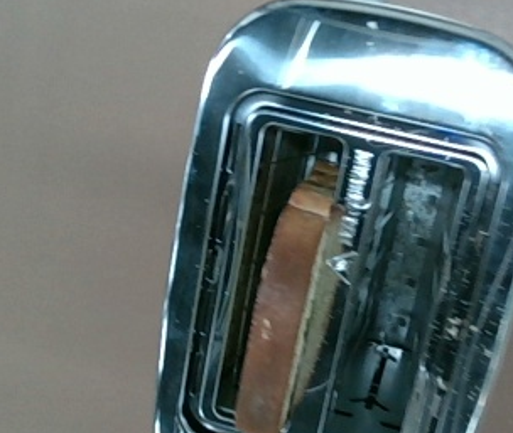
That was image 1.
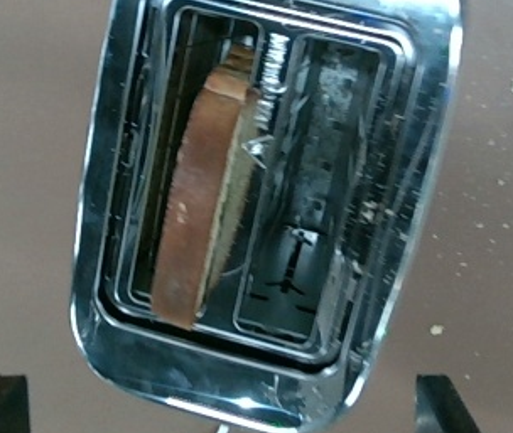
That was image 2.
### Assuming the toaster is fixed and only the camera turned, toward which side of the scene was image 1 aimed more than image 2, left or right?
left

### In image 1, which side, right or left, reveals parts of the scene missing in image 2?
left

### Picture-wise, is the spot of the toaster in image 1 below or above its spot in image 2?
below

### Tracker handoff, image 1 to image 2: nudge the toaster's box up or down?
up

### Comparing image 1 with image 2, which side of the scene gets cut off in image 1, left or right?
right

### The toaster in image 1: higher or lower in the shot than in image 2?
lower

